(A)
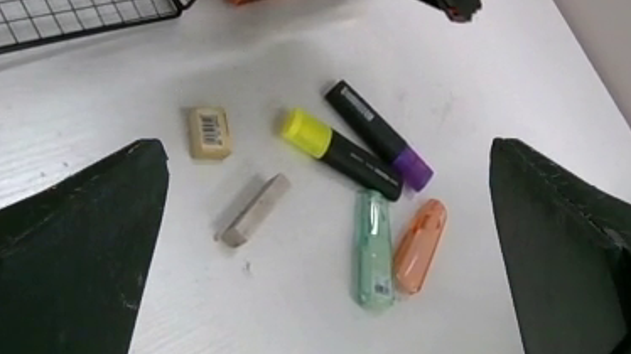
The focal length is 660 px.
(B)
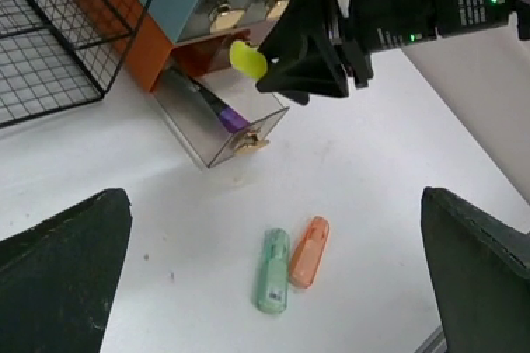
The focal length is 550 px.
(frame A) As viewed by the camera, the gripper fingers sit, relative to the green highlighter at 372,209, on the left.
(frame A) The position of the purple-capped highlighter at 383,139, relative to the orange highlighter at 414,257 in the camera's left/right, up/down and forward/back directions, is 0.8 inches left, 3.3 inches up and 1.4 inches forward.
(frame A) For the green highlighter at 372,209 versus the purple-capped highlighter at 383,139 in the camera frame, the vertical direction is down.
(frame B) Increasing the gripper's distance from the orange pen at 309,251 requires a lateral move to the left.
